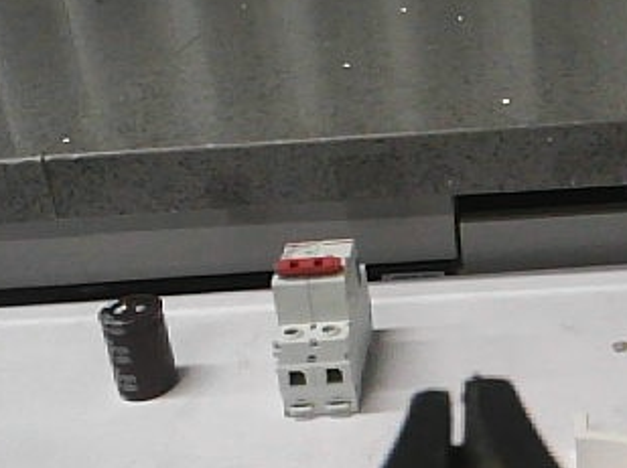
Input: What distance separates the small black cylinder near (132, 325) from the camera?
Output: 49.4 cm
